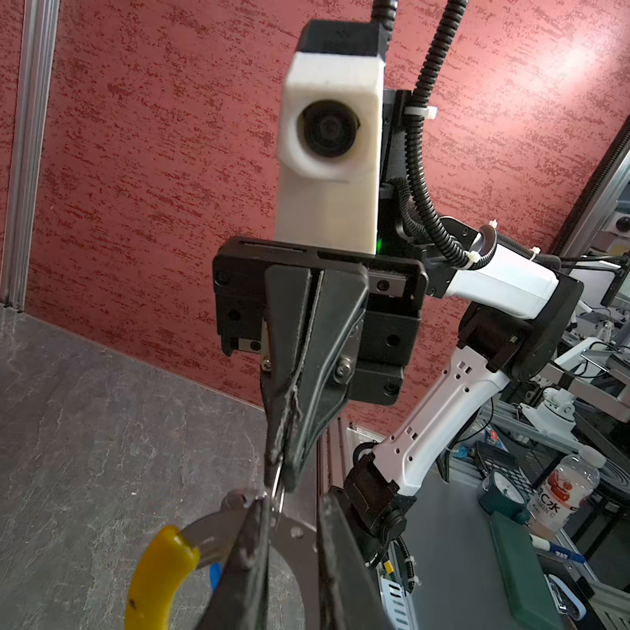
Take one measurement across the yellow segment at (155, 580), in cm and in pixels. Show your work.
Actual size ≈ 1.6 cm
Edge pixels: (135, 571), (177, 590)
Apparent size = √((177 - 135)² + (590 - 571)²) = 46 px
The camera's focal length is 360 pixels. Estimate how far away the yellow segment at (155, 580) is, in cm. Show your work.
Depth = focal length · actual size / apparent size = 360 · 1.6 / 46 = 12.5 cm
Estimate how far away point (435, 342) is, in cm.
76.1
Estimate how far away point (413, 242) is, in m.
0.246
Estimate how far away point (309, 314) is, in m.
0.144
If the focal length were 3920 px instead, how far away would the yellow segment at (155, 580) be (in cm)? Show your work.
Depth = focal length · actual size / apparent size = 3920 · 1.6 / 46 = 136.3 cm
